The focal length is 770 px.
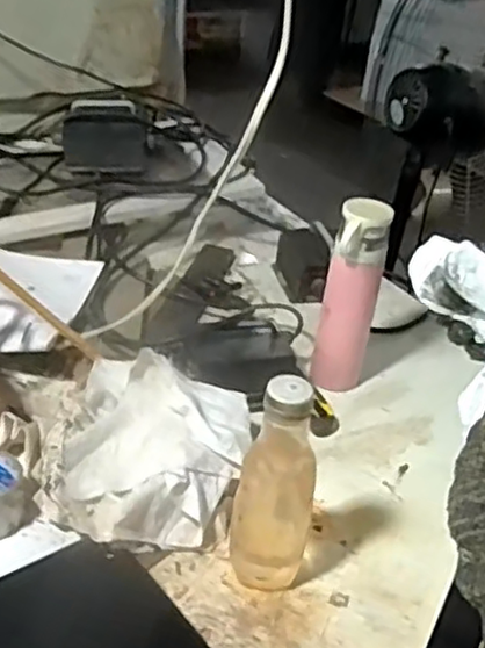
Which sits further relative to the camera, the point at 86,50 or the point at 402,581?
the point at 86,50

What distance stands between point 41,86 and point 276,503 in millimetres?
1215

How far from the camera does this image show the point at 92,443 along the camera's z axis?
2.556ft

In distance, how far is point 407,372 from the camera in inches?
43.41

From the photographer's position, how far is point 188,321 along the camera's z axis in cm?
113.7

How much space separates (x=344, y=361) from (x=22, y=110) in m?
0.933

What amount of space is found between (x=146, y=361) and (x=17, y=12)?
3.210ft

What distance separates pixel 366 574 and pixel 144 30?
1.314 metres

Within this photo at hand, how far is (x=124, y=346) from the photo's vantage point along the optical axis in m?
1.010

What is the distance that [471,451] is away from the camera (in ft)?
1.414

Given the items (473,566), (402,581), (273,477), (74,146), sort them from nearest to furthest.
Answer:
(473,566), (273,477), (402,581), (74,146)

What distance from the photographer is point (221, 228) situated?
1.423 metres

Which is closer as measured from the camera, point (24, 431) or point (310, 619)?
point (310, 619)

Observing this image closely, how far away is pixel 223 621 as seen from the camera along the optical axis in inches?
27.47

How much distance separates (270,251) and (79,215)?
1.106 feet

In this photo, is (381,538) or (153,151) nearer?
(381,538)

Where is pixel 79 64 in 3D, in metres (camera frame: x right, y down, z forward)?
(-0.329, -0.515, 1.644)

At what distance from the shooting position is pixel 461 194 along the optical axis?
64.90 inches

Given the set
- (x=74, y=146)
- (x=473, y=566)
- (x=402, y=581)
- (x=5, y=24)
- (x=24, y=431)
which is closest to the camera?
(x=473, y=566)

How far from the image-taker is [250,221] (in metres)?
1.460

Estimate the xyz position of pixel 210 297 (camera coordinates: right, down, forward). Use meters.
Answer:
(-0.048, -0.036, 1.166)

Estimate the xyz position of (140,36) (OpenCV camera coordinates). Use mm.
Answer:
(-211, -588, 1701)

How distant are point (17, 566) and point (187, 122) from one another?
3.121 feet
